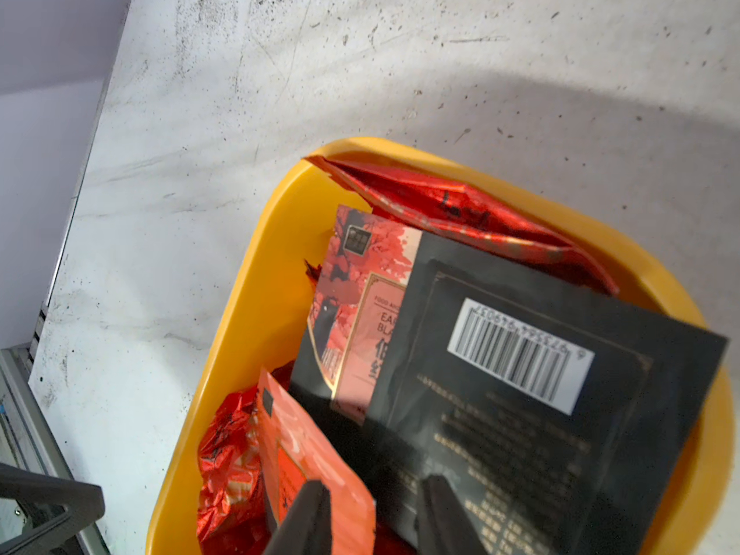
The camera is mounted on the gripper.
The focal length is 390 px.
From the viewpoint of this photo, point (101, 78) is 471 millimetres away.
The camera depth at point (716, 336) is 85 millimetres.
Between point (424, 285) and point (337, 123), the nearer to the camera turns out to be point (424, 285).
Measured in 3D, the distance from point (424, 285) to point (520, 445) is 50 millimetres.
Between point (626, 377) and point (294, 187), the more distant from the lens is point (294, 187).
The range from the camera to point (520, 445) is 107 millimetres.
